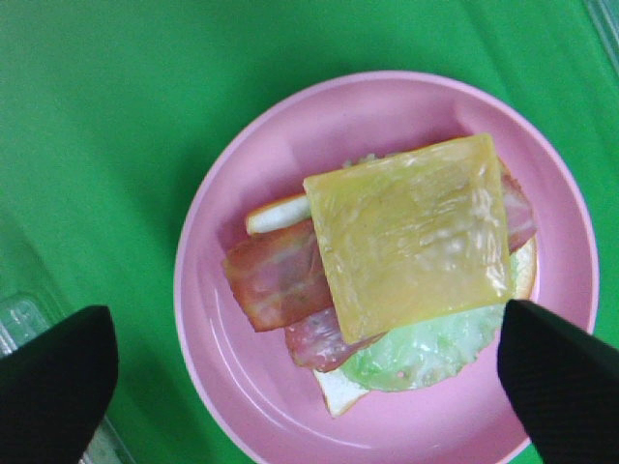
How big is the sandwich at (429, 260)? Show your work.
True size ≈ 14.8 cm
Opposite edges: (250, 322), (534, 224)
Apparent size = √((534 − 250)² + (322 − 224)²) = 300 px
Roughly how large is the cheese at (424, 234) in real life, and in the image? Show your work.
True size ≈ 8.7 cm
Opposite edges: (323, 261), (505, 214)
Apparent size = √((505 − 323)² + (261 − 214)²) = 188 px
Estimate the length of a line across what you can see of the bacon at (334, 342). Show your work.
True size ≈ 2.7 cm
Opposite edges: (320, 311), (344, 361)
Apparent size = √((344 − 320)² + (361 − 311)²) = 55 px
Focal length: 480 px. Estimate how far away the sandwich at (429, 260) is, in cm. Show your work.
Depth = focal length × true size ÷ apparent size = 480 × 14.8 ÷ 300 = 23.7 cm
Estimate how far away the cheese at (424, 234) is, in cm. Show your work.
Depth = focal length × true size ÷ apparent size = 480 × 8.7 ÷ 188 = 22.2 cm
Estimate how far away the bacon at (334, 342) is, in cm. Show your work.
Depth = focal length × true size ÷ apparent size = 480 × 2.7 ÷ 55 = 23.6 cm
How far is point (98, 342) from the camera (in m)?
0.110
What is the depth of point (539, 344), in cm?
10.4
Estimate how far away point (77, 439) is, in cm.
10.1
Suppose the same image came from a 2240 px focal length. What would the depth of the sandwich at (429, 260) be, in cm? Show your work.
Depth = focal length × true size ÷ apparent size = 2240 × 14.8 ÷ 300 = 110.5 cm
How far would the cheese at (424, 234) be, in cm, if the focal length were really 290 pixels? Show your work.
Depth = focal length × true size ÷ apparent size = 290 × 8.7 ÷ 188 = 13.4 cm
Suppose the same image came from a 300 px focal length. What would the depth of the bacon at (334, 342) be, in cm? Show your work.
Depth = focal length × true size ÷ apparent size = 300 × 2.7 ÷ 55 = 14.7 cm
